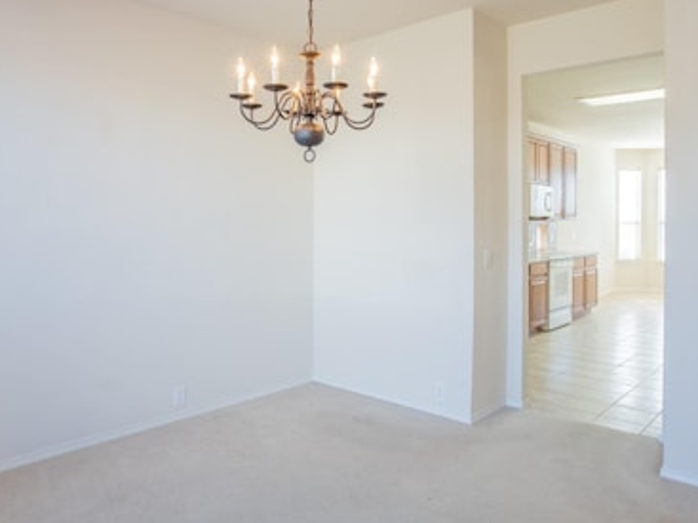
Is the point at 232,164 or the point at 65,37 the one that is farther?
the point at 232,164

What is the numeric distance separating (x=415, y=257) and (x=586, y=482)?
1801 mm

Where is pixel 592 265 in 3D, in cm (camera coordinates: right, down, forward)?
(369, 3, 887)

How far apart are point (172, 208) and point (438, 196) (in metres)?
1.92

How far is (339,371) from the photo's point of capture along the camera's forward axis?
4.90 metres

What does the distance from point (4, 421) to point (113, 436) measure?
69 cm

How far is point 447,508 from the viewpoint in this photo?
9.65ft

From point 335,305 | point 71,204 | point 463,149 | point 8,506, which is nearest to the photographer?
point 8,506

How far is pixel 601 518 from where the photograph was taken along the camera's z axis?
9.48ft

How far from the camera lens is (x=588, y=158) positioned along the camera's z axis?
9.64 metres

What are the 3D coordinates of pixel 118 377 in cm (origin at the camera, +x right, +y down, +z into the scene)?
(-151, 75, 371)

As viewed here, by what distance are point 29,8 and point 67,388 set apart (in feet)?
7.52

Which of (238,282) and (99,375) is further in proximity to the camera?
(238,282)

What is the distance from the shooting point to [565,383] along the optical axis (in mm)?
5169

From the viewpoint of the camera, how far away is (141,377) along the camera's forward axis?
3.83 meters

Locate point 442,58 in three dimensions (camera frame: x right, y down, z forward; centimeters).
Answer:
(67, -148, 404)

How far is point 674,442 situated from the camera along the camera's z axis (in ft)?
10.8

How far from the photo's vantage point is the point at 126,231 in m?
3.69

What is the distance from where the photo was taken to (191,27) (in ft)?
12.9

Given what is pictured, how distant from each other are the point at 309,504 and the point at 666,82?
2964mm

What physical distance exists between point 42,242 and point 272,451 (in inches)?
74.1

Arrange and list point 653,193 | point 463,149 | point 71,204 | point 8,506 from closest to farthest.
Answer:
point 8,506
point 71,204
point 463,149
point 653,193

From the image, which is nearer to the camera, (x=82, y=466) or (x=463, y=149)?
(x=82, y=466)
